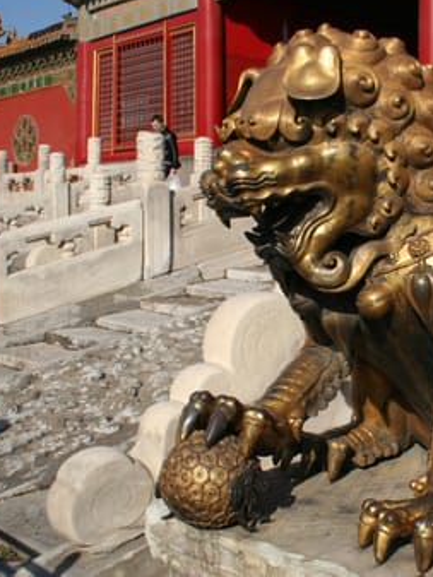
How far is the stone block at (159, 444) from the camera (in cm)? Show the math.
Edges: (178, 402), (154, 480)
Actual span ≈ 31.6 cm
Span in pixels = √((178 − 154)² + (480 − 402)²) = 82 px
Focal length ≈ 860 px
Distance from the camera = focal length × actual span ÷ span in pixels = 860 × 31.6 ÷ 82 = 331.4 cm
